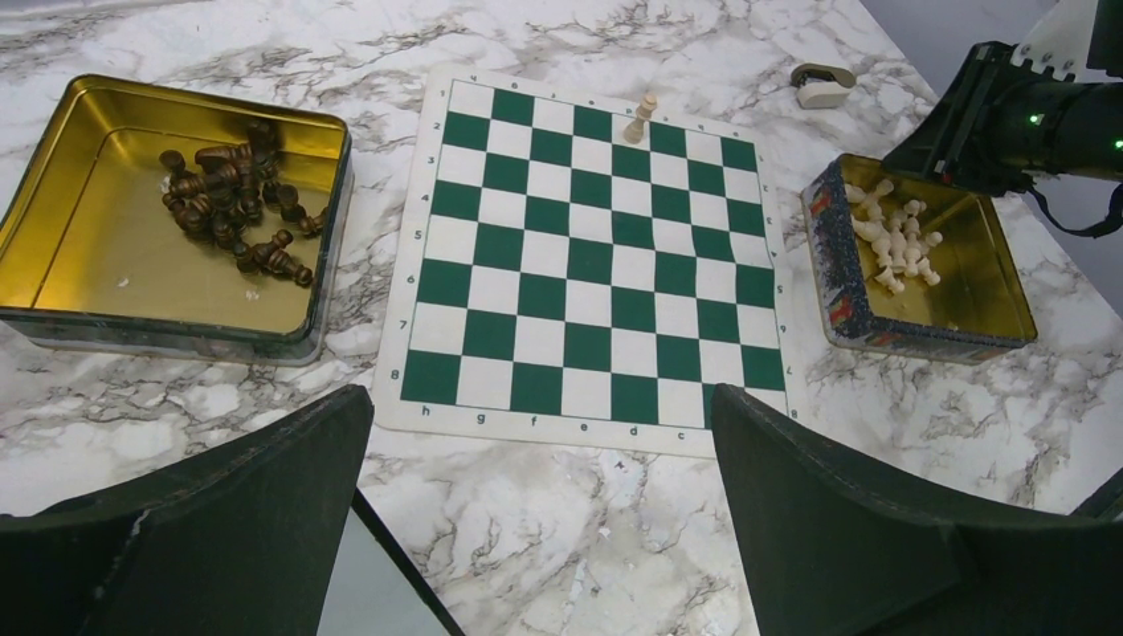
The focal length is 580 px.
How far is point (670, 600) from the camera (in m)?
0.378
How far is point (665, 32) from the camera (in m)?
0.609
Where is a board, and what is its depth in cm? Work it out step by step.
Position in the image: (591, 298)
Edges: (399, 243), (787, 307)
Span in pixels = √((787 − 399)² + (307 − 243)²) = 393 px
Physical span ≈ 32.8 cm
Distance from the camera = focal length × physical span ÷ span in pixels = 580 × 32.8 ÷ 393 = 48.4 cm
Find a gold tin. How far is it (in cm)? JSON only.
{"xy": [110, 285], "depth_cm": 36.6}
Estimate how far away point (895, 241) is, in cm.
53.8
